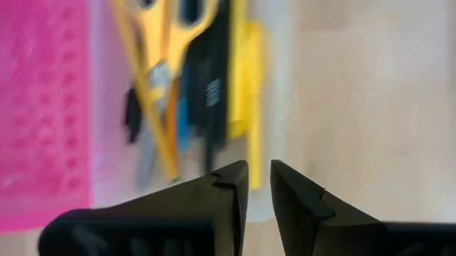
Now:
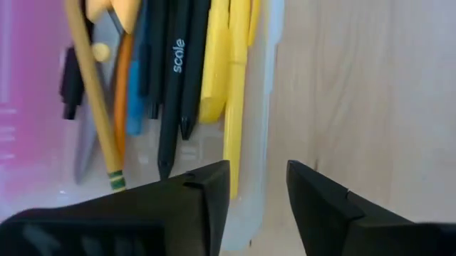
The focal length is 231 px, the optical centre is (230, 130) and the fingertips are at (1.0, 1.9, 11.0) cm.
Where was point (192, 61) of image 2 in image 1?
[223, 96]
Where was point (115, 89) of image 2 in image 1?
[168, 119]
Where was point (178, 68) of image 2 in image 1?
[214, 101]
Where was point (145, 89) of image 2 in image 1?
[191, 118]
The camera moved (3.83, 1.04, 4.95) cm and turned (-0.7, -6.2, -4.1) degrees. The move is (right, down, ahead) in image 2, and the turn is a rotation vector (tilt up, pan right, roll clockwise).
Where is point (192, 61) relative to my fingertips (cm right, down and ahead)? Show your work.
In image 1: (223, 96)
Lens distortion: small
Corrected for the turn = (223, 96) rotated by (0.7, 6.2, 4.1) degrees = (251, 93)
Disparity in x = 251 - 192 = 59 px
Pixels from centre = 251 - 230 = 21 px
Depth = (focal length * move right - pixels from centre * move ahead) / disparity = (231 * 3.83 - 21 * 4.95) / 59 = (884.73 - 103.95) / 59 = 780.78 / 59 = 13.2 cm
Right of the camera = (x - centre x) * depth / focal length = (192 - 230) * 13.2 / 231 = -2.2 cm
Down from the camera = (y - centre y) * depth / focal length = (61 - 130) * 13.2 / 231 = -3.9 cm
From the fingertips = (right, down, depth) - fingertips = (-2.2, -3.9, 13.2) - (1.0, 1.9, 11.0) = (-3.2, -5.8, 2.2) cm
Would the fingertips close on that exact spot? no
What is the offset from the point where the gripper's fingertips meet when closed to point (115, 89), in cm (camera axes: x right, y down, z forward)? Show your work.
In image 1: (168, 119)
Lens distortion: small
Corrected for the turn = (168, 119) rotated by (0.7, 6.2, 4.1) degrees = (195, 113)
Disparity in x = 195 - 115 = 80 px
Pixels from centre = 195 - 230 = -35 px
Depth = (focal length * move right - pixels from centre * move ahead) / disparity = (231 * 3.83 - (-35) * 4.95) / 80 = (884.73 - (-173.25)) / 80 = 1057.98 / 80 = 13.2 cm
Right of the camera = (x - centre x) * depth / focal length = (115 - 230) * 13.2 / 231 = -6.6 cm
Down from the camera = (y - centre y) * depth / focal length = (89 - 130) * 13.2 / 231 = -2.3 cm
From the fingertips = (right, down, depth) - fingertips = (-6.6, -2.3, 13.2) - (1.0, 1.9, 11.0) = (-7.6, -4.2, 2.2) cm
Would the fingertips close on that exact spot? no
